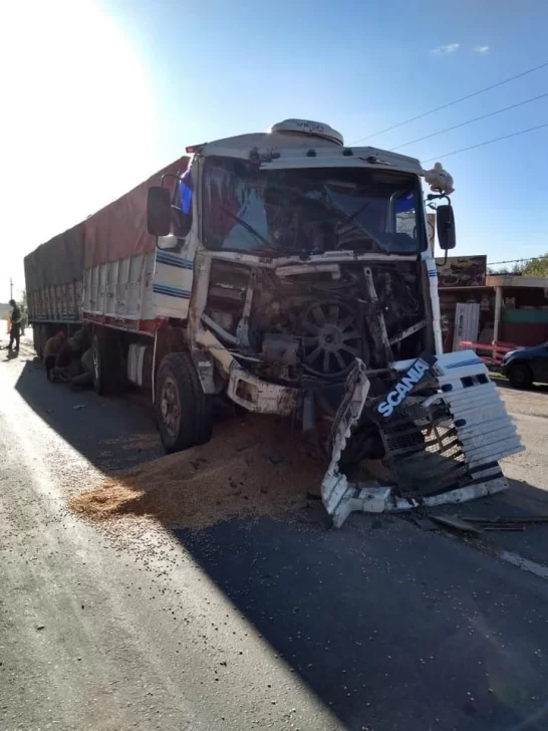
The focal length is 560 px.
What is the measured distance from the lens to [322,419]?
4957 millimetres

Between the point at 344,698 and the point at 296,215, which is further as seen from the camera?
the point at 296,215

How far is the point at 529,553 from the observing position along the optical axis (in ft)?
12.6

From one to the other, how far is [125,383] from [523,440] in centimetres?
692

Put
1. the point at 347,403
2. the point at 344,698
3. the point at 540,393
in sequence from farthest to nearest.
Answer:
1. the point at 540,393
2. the point at 347,403
3. the point at 344,698

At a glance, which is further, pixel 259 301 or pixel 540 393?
pixel 540 393

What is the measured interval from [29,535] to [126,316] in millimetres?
5085

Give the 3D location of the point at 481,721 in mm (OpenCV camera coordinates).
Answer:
(842, 1445, 2289)

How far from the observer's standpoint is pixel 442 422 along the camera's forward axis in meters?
4.70

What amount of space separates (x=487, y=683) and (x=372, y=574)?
3.47 ft

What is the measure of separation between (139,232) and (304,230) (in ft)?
11.8

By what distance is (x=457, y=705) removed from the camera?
2.38 m

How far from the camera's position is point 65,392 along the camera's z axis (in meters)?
11.4

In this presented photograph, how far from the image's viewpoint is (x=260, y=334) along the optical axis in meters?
5.39

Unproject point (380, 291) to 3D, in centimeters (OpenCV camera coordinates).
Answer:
(106, -73, 558)

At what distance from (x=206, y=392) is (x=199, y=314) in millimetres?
729

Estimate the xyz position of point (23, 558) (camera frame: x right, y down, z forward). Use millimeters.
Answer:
(-1663, 1283, 3742)

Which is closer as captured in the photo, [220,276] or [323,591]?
[323,591]

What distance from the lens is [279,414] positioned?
4.88 meters

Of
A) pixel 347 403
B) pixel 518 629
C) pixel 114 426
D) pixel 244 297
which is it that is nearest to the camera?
pixel 518 629

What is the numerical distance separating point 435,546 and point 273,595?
4.21 feet

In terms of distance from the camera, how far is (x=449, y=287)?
23469 millimetres

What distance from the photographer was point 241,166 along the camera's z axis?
17.9 ft
